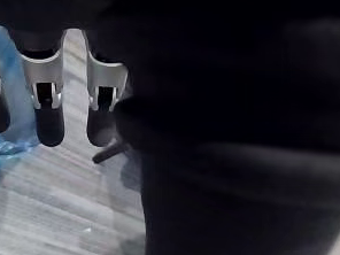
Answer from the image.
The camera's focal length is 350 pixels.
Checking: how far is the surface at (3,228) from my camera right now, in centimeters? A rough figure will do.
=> Roughly 59 centimeters from the viewpoint.
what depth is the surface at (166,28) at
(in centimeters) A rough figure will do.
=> It's 5 centimeters away.
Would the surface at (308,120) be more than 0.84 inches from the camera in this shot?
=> yes
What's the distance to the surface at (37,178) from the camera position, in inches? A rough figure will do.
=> About 26 inches from the camera.
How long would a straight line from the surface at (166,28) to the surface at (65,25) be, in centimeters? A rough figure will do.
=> Around 4 centimeters.
